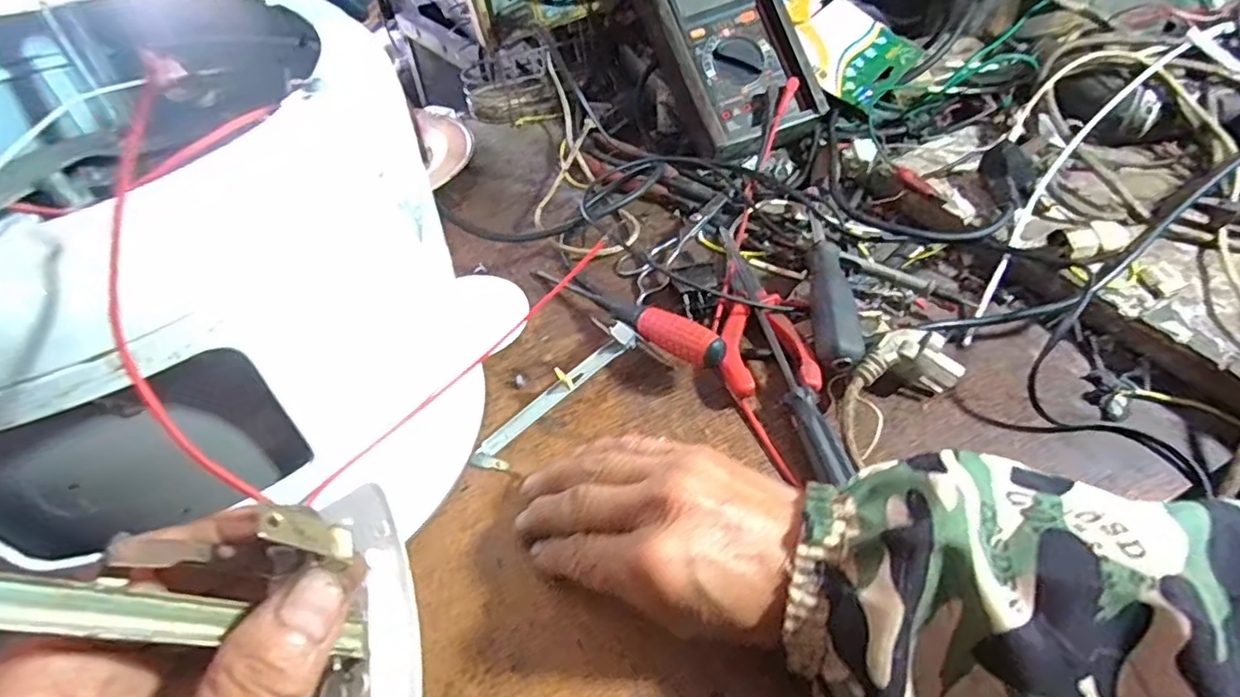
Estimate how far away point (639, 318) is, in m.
0.396
